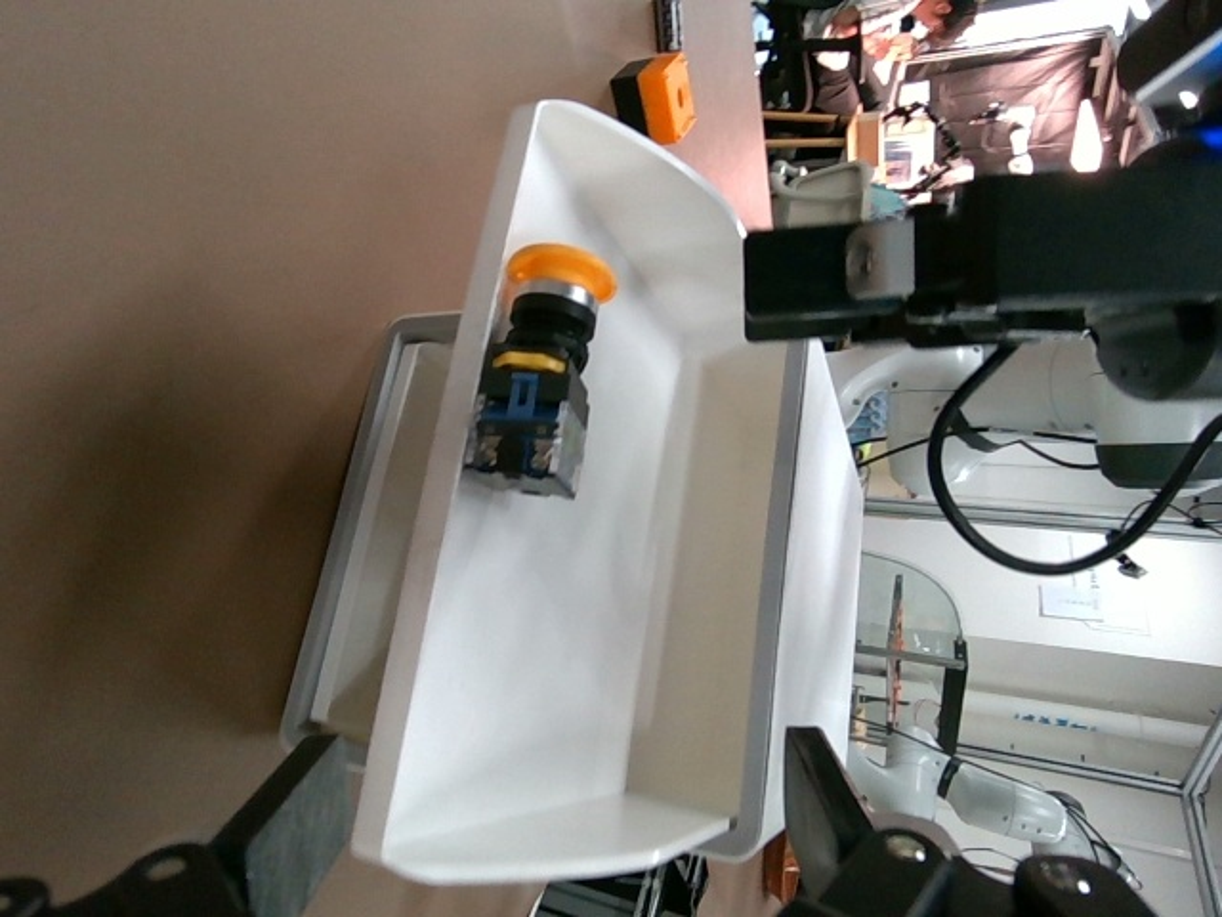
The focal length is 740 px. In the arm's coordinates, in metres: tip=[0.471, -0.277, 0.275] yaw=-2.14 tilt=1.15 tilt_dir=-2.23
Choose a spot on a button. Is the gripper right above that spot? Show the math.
Button: pixel (533, 373)
Going straight down, the gripper lands: left of the image
Error right in the image ≈ 0.093 m
Error up in the image ≈ 0.079 m
Image right, in the arm's axes = (cos(yaw), sin(yaw)) = (cos(-2.14), sin(-2.14)) = (-0.539, -0.842)
Image up, in the arm's axes = (-sin(yaw), cos(yaw)) = (0.842, -0.539)
Move = error right × image right + error up × image up = 0.093 × (-0.539, -0.842) + 0.079 × (0.842, -0.539) = (0.016, -0.121) m
New position = tip + move = (0.471, -0.277) + (0.016, -0.121) = (0.487, -0.398) m
Length of the move = √(0.016² + (-0.121)²) = 0.122 m
Lined up (within 0.02 m)? 0.122 ≥ 0.02, so no
